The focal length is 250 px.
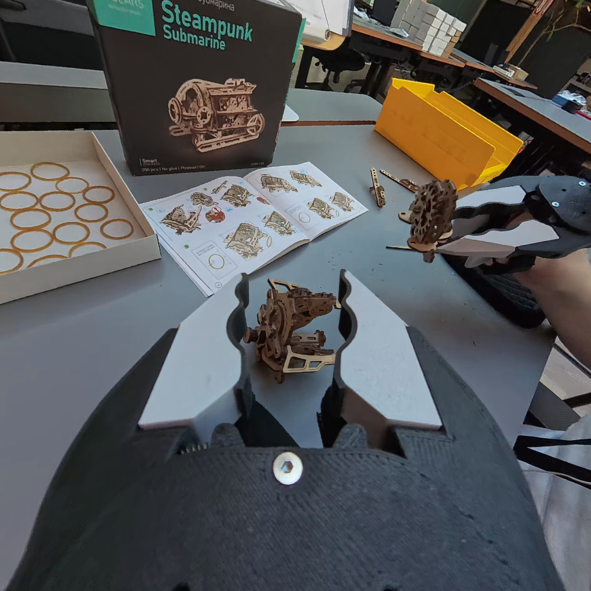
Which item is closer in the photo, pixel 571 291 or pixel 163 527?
pixel 163 527

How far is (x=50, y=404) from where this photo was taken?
16.2 cm

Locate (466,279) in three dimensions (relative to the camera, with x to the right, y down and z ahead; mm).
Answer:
(261, -24, 378)

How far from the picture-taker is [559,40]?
4.870m

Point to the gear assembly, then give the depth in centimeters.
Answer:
(289, 326), 16.8 centimeters

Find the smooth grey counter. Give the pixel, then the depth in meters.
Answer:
(80, 335), 0.188 meters

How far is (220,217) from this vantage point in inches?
11.33

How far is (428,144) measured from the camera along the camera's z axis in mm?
556

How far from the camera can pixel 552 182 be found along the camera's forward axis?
0.820ft

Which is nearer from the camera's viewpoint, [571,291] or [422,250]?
[422,250]

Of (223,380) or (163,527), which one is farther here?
(223,380)

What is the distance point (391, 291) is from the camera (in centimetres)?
31.9

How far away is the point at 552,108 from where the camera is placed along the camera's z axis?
1.683m

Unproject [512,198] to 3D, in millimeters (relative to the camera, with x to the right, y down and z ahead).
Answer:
(220, -99, 252)

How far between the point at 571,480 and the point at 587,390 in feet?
6.109

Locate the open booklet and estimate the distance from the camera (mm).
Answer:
[255,220], 297 mm

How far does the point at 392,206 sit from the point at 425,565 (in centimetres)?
47.7

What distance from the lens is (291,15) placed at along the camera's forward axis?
0.836 ft

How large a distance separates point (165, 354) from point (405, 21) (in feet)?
12.282

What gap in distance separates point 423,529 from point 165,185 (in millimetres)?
365
